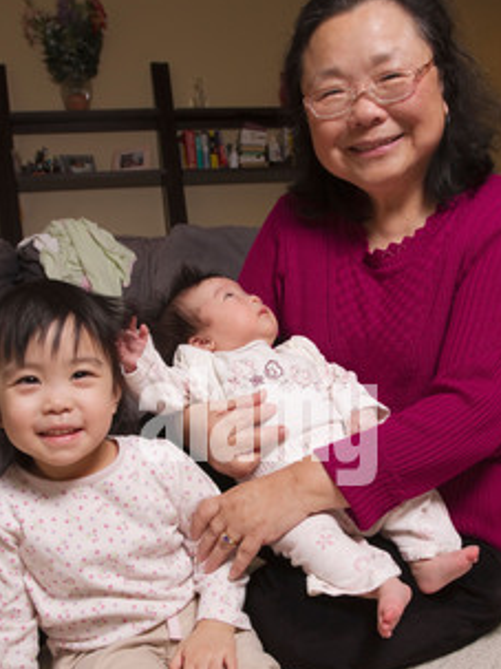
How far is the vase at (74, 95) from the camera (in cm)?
449.2
